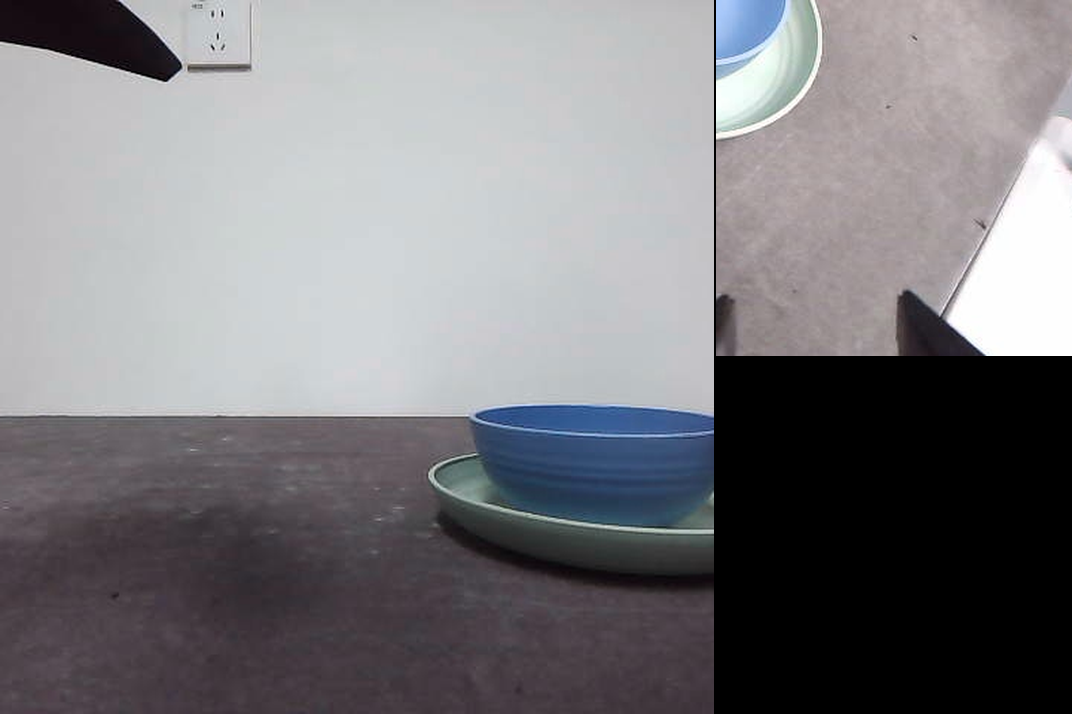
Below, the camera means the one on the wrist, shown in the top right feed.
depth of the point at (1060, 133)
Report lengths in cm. 53.1
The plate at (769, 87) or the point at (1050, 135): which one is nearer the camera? plate at (769, 87)
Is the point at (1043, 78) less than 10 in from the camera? no
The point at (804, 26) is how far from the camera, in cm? 42.7
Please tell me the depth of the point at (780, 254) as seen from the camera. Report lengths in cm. 35.4
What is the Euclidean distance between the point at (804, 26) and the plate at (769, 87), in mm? 58
